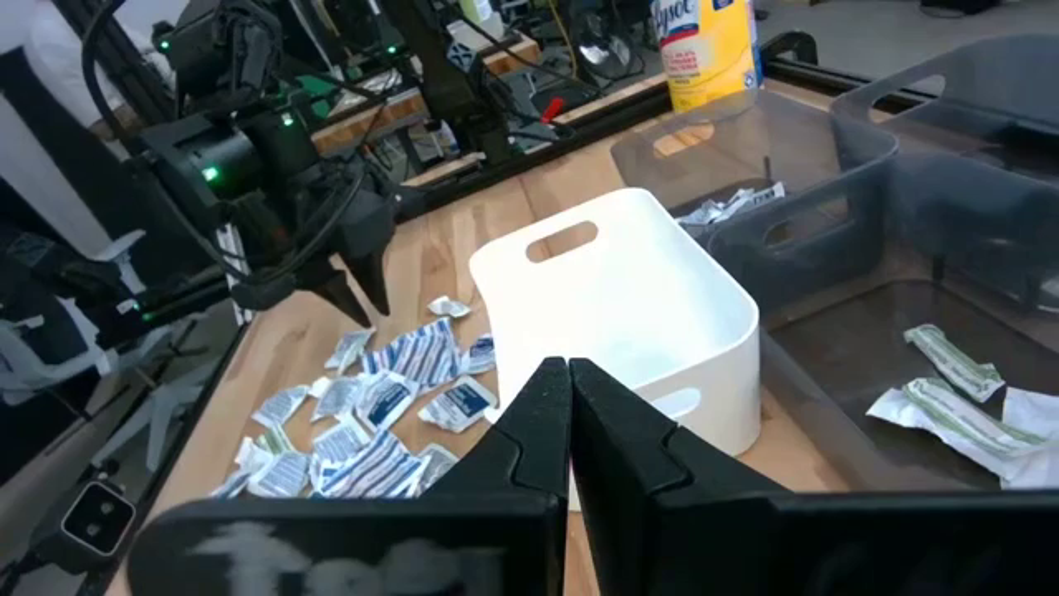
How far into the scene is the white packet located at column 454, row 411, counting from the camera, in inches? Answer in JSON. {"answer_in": 15.2}
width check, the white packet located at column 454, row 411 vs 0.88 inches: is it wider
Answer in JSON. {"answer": true}
